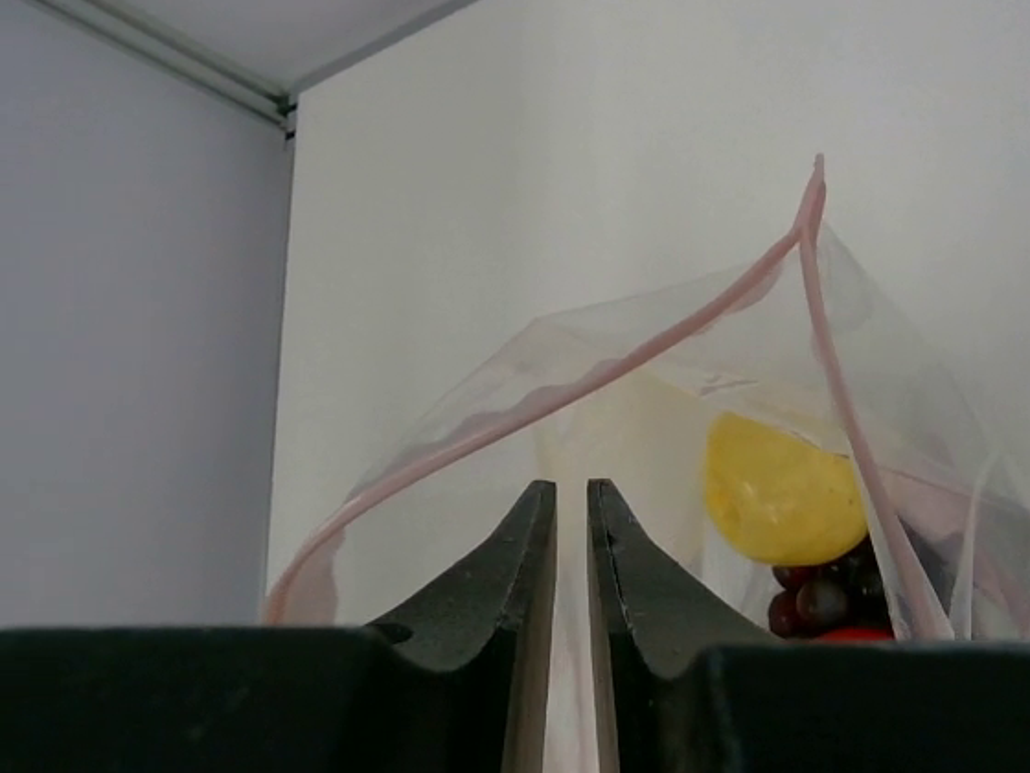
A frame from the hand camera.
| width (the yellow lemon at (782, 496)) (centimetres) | 7 |
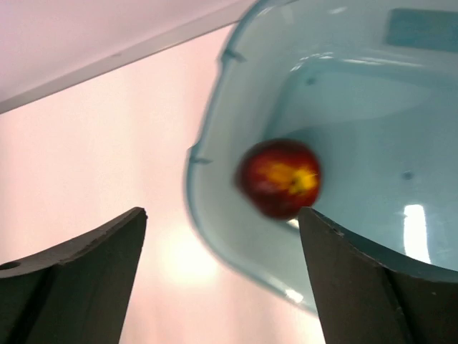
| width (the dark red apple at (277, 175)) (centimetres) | 7 |
